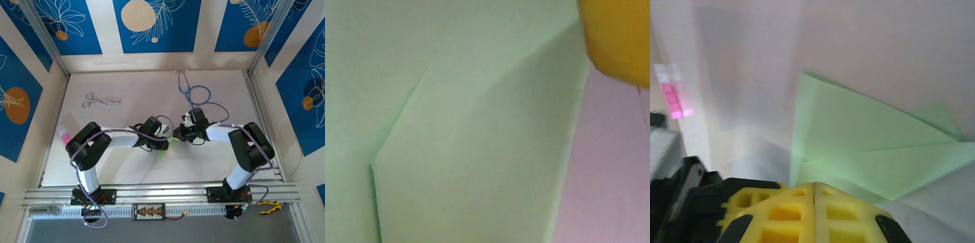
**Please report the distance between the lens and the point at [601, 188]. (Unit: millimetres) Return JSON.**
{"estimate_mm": 107}

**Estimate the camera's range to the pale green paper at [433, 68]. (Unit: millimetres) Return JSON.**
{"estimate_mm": 82}

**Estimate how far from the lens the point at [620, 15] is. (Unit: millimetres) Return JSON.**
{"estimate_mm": 58}

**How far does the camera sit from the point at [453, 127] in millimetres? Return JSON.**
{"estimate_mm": 83}

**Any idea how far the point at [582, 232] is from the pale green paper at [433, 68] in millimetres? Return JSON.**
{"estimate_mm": 57}

